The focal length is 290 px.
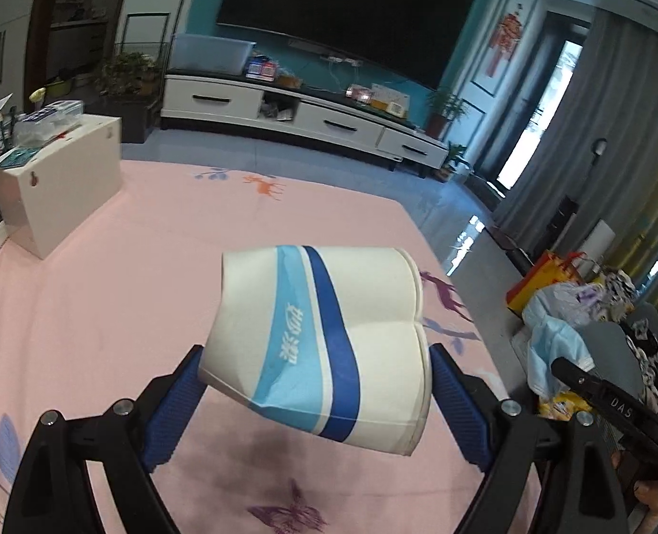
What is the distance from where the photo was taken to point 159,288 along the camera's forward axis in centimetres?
27.0

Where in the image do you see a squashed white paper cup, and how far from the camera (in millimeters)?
(323, 344), 95 millimeters

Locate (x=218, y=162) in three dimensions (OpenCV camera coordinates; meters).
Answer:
(-0.570, -0.546, 1.380)

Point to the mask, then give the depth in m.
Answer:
[554, 349], 0.186 m

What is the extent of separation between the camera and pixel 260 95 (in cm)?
152.7

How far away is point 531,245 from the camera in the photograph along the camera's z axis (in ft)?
6.11

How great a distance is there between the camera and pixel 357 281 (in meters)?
0.11

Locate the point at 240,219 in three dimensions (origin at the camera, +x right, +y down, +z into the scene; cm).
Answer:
(-12.5, -6.8, 40.0)

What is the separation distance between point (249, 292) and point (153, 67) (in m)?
2.02

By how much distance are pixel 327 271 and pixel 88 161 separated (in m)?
0.38

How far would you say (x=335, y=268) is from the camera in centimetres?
11.0

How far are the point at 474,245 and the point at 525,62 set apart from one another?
2.07 metres

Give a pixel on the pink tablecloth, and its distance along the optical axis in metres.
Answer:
(137, 277), 0.267 metres

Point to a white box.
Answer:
(58, 187)

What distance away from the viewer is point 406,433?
0.09 metres

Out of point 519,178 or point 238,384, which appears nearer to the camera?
point 238,384

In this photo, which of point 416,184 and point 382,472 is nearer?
point 382,472

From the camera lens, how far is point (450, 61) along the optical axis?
1793 millimetres

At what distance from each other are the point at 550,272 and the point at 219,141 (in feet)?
6.36

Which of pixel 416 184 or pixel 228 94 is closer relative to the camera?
pixel 228 94

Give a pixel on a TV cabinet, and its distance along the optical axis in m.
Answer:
(299, 115), 1.682 m

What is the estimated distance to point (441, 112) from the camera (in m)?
2.07
